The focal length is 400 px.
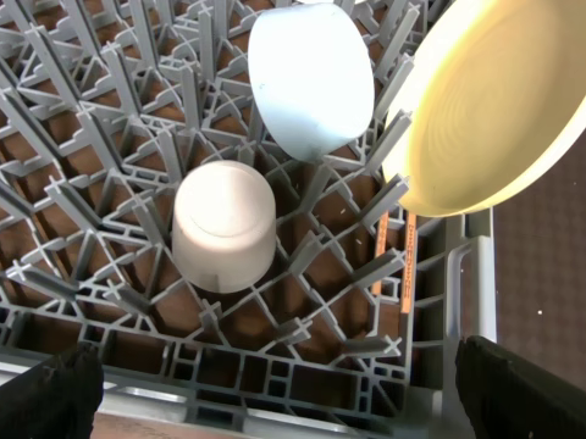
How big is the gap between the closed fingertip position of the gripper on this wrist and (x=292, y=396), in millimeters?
227

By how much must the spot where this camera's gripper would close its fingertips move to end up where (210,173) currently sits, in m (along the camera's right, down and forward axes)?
(-0.043, -0.061, 0.134)

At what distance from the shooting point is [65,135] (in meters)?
0.34

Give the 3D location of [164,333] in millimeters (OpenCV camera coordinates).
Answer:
(-99, 88, 300)

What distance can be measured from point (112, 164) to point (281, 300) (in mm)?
173

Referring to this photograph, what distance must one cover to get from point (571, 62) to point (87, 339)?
0.36 metres

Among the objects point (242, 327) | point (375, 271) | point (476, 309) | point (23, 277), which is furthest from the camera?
point (242, 327)

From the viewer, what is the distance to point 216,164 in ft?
0.76

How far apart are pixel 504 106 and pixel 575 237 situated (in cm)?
19.2

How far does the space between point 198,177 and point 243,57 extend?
0.625ft

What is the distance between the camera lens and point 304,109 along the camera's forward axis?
274mm

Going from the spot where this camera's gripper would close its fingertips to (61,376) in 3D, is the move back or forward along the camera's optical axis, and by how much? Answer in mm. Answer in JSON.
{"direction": "back", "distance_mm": 18}

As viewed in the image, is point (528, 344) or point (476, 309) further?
point (528, 344)

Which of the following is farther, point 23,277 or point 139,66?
point 139,66

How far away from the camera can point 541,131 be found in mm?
233

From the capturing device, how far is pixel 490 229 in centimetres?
25.8

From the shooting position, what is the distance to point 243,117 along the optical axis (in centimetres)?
36.6

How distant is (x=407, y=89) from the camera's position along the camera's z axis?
35.8 centimetres

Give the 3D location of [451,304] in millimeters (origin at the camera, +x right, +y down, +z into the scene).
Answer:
(109, 59, 279)

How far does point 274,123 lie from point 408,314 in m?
0.18

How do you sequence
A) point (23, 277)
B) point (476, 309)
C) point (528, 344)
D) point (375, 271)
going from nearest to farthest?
point (23, 277) < point (476, 309) < point (375, 271) < point (528, 344)

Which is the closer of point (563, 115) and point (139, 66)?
point (563, 115)

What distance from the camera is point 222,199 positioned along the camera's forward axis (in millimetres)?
224

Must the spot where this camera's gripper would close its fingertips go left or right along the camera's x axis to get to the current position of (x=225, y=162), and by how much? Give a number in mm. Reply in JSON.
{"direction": "left", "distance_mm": 35}

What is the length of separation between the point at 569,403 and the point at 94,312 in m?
0.30

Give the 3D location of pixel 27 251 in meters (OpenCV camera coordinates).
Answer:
(-0.210, 0.026, 0.302)

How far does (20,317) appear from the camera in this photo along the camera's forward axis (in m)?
0.27
